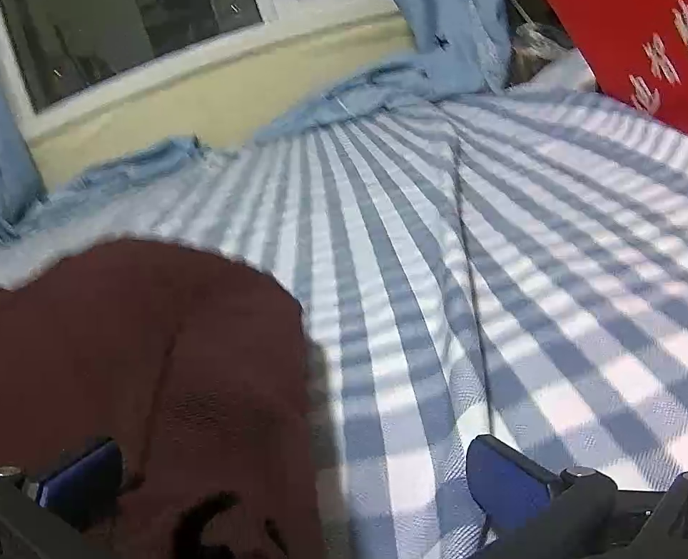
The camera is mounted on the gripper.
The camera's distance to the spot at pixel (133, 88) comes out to 1.4 m.
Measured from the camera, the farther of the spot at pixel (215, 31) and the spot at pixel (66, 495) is the spot at pixel (215, 31).
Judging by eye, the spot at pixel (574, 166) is 0.4 m from the camera.
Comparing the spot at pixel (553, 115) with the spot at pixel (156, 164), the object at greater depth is the spot at pixel (156, 164).
